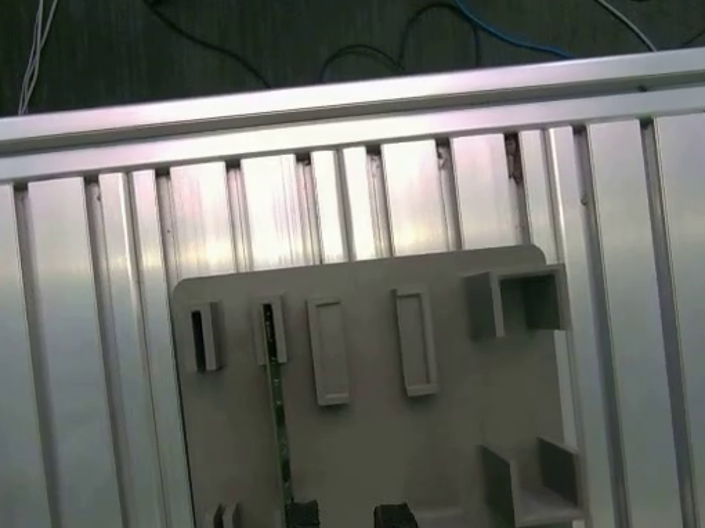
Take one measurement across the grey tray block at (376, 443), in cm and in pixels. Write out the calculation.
Actual size: about 20.6 cm
Endpoints: (189, 463), (562, 425)
Size in the image = sqrt((562 - 189)^2 + (463 - 425)^2) = 375 px
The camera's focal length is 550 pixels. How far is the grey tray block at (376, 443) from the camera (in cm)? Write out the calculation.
Distance from the camera = focal length * actual size / size in the image = 550 * 20.6 / 375 = 30.2 cm
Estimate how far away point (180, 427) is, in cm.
30.3
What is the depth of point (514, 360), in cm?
30.1
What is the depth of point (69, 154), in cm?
30.2
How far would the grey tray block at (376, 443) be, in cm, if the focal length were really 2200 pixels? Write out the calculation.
Distance from the camera = focal length * actual size / size in the image = 2200 * 20.6 / 375 = 120.9 cm
